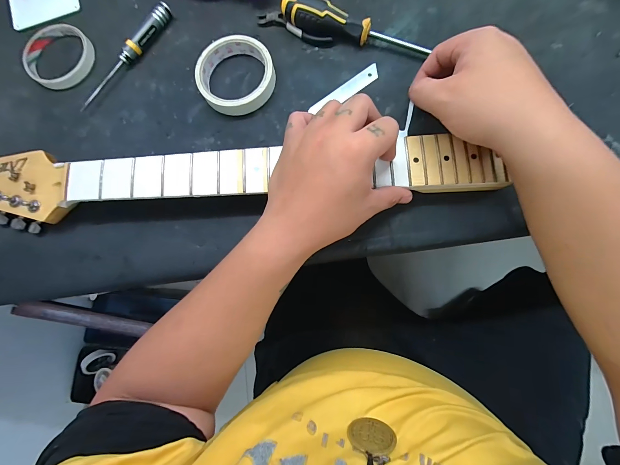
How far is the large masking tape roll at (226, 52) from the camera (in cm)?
33.3
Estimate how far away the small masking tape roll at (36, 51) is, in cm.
35.7
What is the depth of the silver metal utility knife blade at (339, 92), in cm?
33.3
